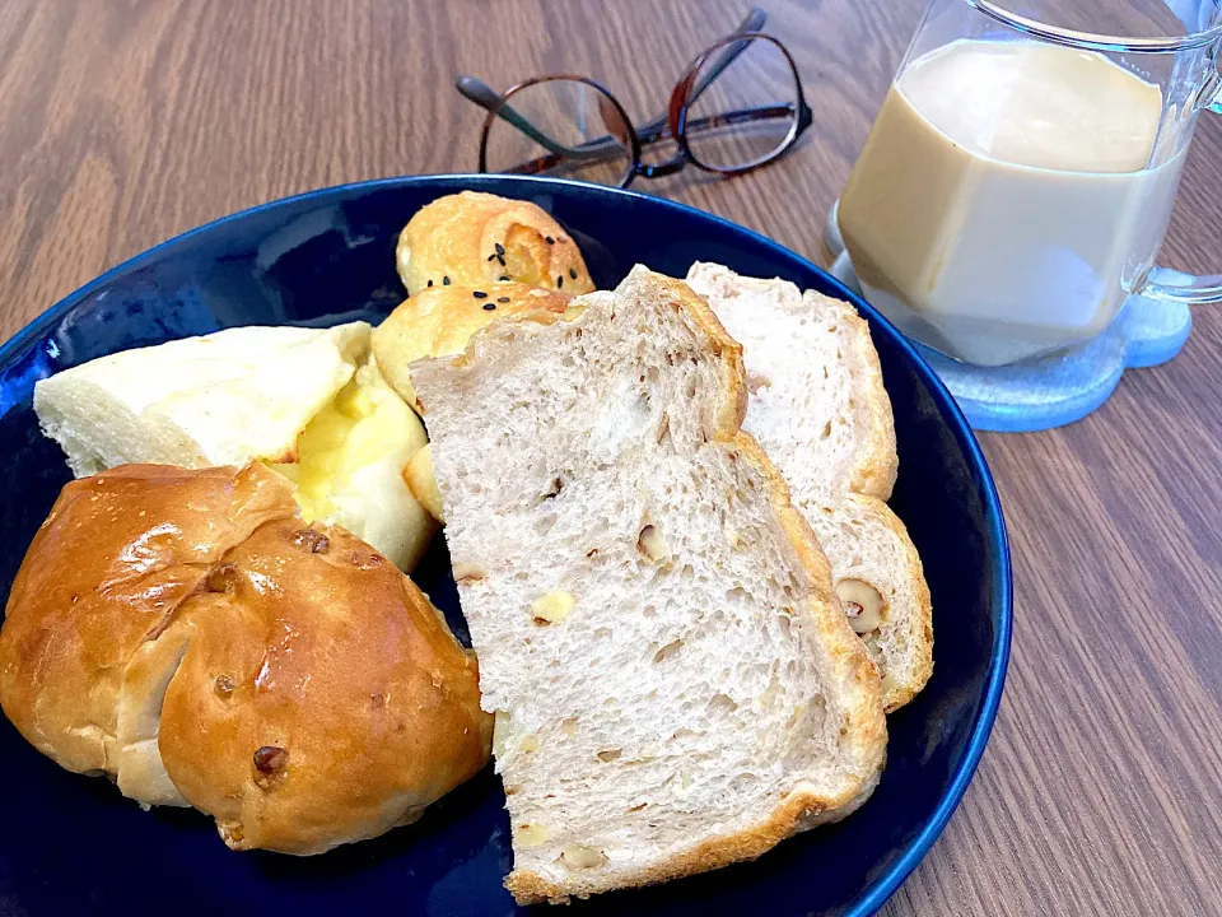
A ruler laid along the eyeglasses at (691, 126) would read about 128 millimeters.
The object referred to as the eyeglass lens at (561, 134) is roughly 56 millimeters long.
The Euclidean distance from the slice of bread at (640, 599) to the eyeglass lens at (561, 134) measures 234 millimeters.
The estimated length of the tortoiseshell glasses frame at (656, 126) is 126 millimeters.
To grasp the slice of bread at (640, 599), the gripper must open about 88 millimeters.
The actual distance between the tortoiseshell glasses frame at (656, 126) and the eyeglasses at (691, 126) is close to 17 millimeters.
